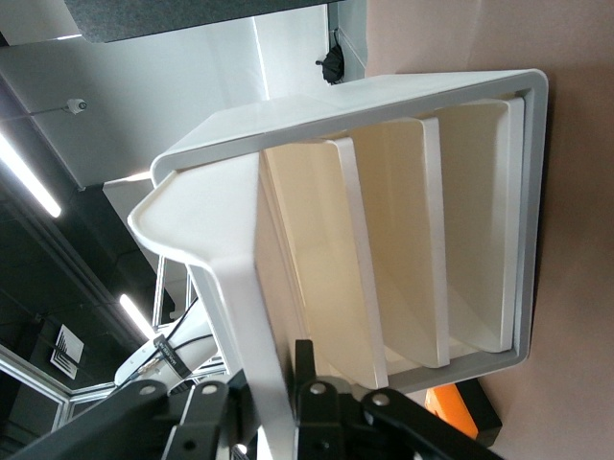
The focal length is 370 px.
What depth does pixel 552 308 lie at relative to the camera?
1.071 ft

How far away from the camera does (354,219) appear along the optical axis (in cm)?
29.5

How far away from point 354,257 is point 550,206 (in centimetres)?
16.6

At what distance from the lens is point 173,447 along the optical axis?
85mm

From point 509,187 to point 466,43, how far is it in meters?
0.165

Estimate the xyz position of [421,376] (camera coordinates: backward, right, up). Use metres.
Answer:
(-0.379, 0.114, -0.146)

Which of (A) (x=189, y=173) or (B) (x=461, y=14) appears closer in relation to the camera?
(A) (x=189, y=173)

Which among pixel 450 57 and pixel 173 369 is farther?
pixel 173 369

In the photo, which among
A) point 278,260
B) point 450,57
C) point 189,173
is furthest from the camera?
point 450,57

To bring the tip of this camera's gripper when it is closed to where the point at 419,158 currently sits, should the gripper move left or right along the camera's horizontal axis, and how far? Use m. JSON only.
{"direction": "right", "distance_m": 0.100}

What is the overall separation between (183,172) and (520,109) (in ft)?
0.821

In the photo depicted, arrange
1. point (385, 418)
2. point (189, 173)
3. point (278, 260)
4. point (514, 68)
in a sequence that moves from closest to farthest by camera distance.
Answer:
point (385, 418), point (278, 260), point (189, 173), point (514, 68)

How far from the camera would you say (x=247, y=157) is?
0.247 m

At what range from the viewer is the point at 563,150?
27.7 centimetres

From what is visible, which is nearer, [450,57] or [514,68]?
[514,68]

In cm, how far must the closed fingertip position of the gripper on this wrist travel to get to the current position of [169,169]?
16.6

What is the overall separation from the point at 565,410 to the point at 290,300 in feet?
1.025

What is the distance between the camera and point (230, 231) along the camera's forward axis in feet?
0.404

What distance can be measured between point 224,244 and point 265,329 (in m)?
0.028

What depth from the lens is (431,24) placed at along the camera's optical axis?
1.421 ft

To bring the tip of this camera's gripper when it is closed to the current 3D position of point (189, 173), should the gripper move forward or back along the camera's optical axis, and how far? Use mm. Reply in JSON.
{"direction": "forward", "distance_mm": 74}

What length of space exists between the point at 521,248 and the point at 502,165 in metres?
0.078

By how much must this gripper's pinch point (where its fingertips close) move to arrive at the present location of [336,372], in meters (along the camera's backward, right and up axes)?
(-0.234, 0.039, -0.086)

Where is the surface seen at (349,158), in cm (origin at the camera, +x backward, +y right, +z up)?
(-27.3, 2.9, 5.5)

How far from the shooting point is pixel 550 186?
298mm

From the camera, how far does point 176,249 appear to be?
11.6 centimetres

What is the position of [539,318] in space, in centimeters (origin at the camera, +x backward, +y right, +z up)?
(-34.9, 21.7, -8.0)
